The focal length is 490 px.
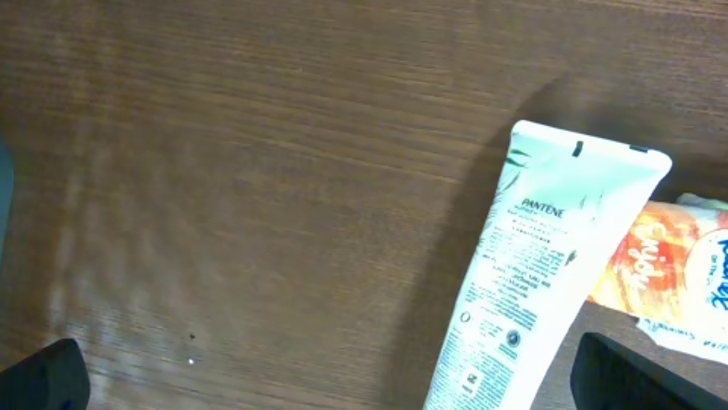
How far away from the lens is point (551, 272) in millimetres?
231

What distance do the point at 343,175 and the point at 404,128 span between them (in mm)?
44

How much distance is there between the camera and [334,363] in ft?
0.971

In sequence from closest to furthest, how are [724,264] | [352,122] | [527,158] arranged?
[724,264], [527,158], [352,122]

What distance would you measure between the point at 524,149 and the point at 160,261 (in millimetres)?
226

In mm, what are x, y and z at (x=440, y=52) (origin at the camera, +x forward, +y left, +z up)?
(277, -43, 86)

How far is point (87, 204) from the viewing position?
308 mm

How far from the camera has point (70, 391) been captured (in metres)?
0.087

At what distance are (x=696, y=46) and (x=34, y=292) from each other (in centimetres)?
42.1

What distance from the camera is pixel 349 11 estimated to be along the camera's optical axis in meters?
0.282

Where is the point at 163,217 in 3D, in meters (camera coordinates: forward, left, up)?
(0.302, 0.127, -0.008)

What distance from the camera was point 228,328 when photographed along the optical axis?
0.302 meters

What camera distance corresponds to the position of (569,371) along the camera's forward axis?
0.924 ft

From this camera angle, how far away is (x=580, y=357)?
0.321 ft

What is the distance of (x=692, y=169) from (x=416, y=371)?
0.185 meters

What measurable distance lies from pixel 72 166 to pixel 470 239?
0.255 meters

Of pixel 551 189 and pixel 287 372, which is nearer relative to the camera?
pixel 551 189

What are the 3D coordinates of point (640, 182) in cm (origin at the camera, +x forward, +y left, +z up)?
(22.2, -12.1, 1.0)

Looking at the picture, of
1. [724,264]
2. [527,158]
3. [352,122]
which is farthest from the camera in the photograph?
[352,122]

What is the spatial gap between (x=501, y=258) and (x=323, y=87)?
13.7cm

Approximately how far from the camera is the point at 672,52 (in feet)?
0.866

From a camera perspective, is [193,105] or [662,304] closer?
[662,304]
